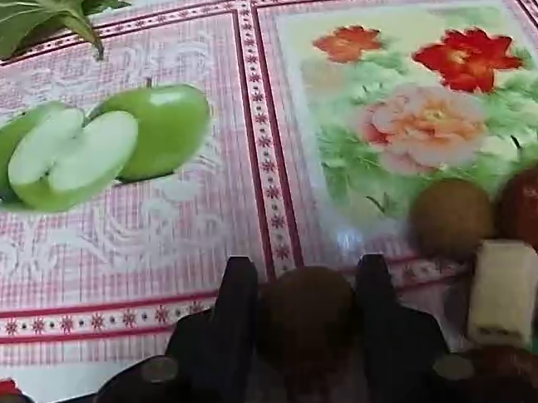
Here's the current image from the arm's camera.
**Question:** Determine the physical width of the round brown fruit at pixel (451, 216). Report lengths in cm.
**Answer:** 2.2 cm

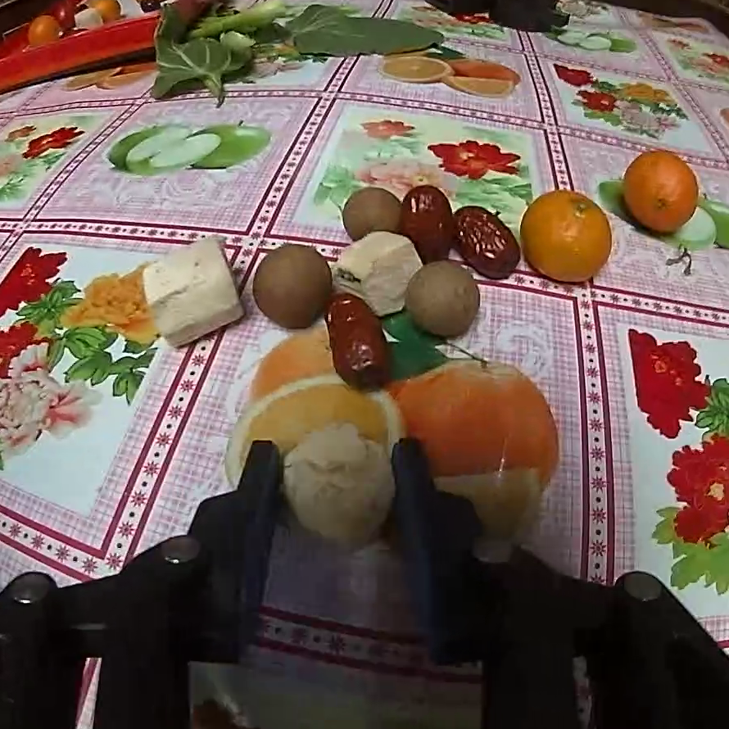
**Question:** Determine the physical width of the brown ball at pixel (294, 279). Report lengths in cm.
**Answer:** 2.4 cm

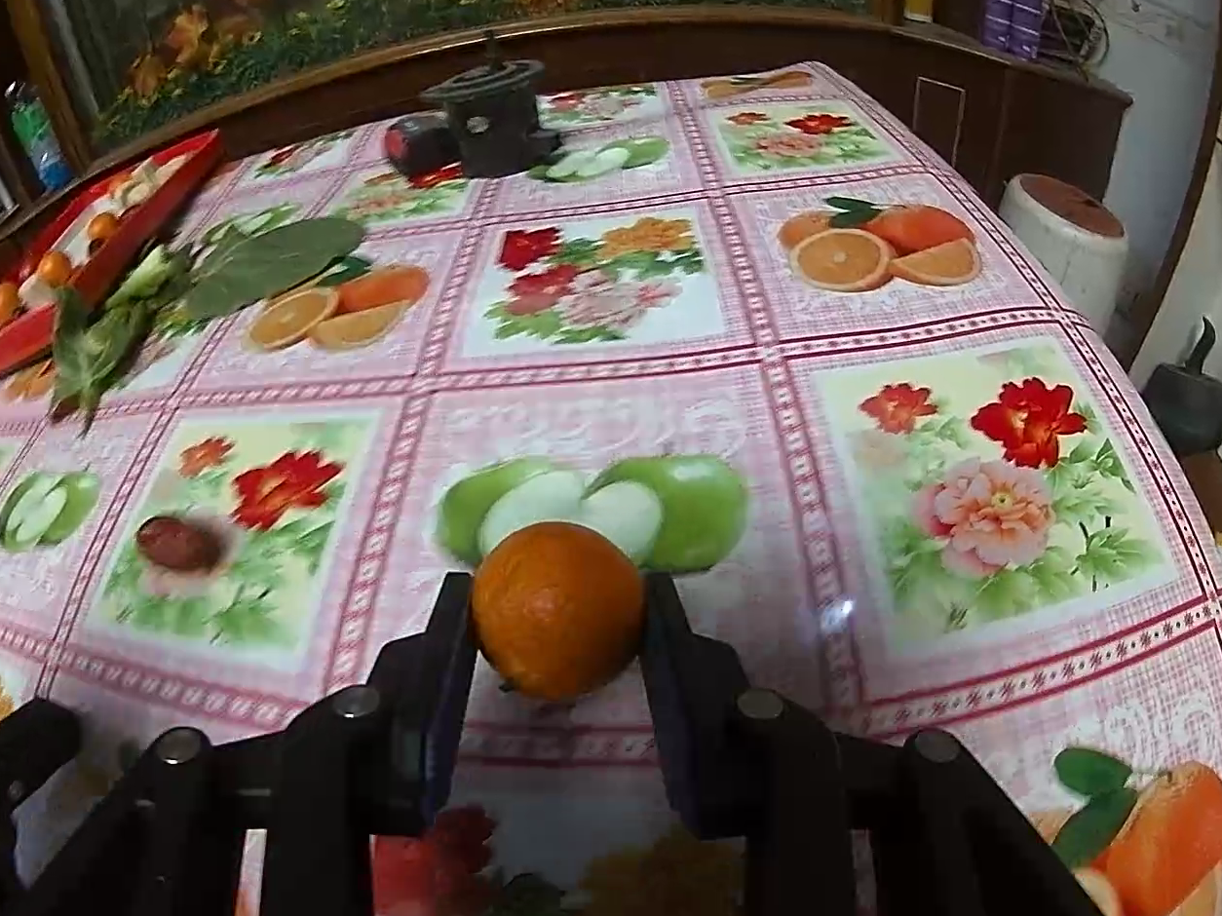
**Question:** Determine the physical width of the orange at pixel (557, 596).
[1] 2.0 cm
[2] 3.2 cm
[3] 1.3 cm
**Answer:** 2

